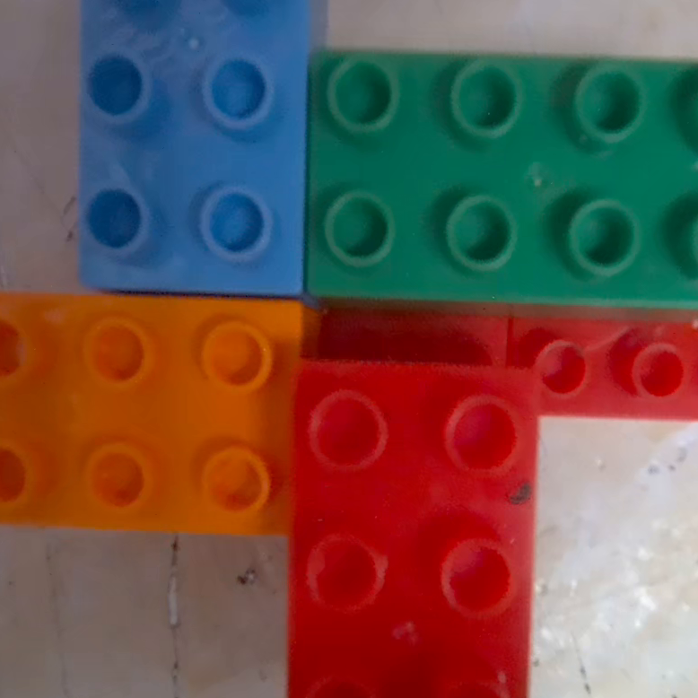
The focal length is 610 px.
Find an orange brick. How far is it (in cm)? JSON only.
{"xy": [45, 410], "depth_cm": 8.2}
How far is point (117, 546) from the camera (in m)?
0.125
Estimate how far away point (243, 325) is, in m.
0.079
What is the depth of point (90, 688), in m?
0.127
